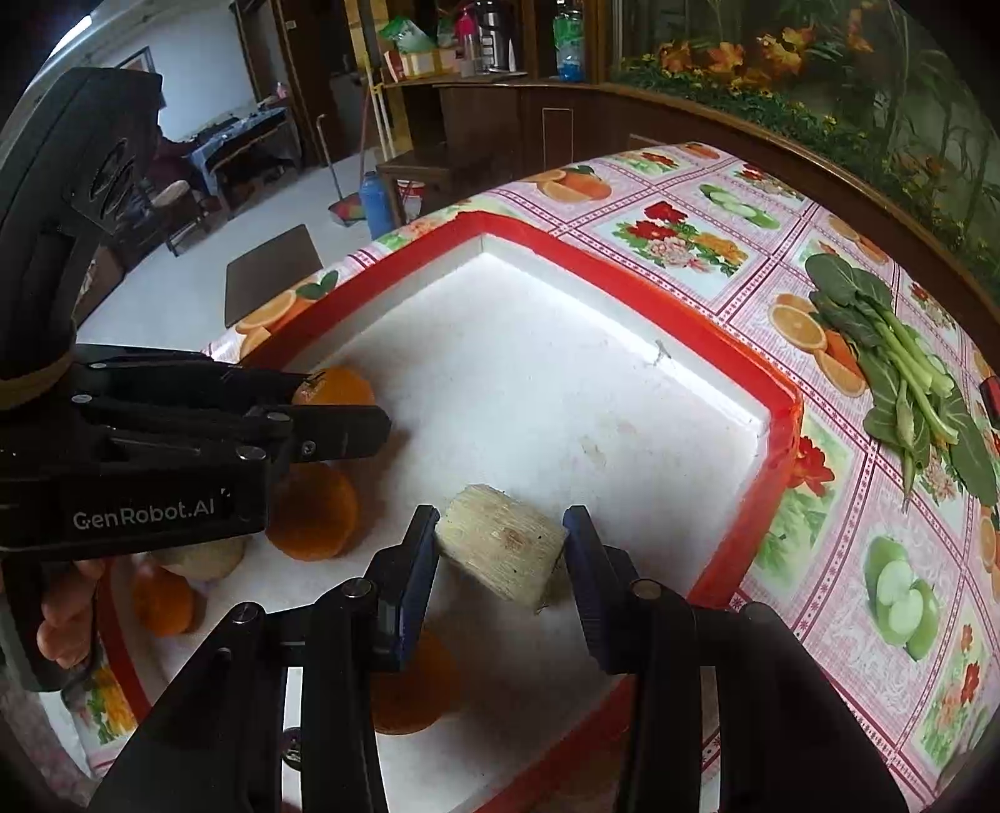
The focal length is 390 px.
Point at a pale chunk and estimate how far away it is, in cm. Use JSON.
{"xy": [500, 541], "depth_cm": 9.9}
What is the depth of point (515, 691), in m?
0.102
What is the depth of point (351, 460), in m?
0.152
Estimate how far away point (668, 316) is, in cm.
15.9
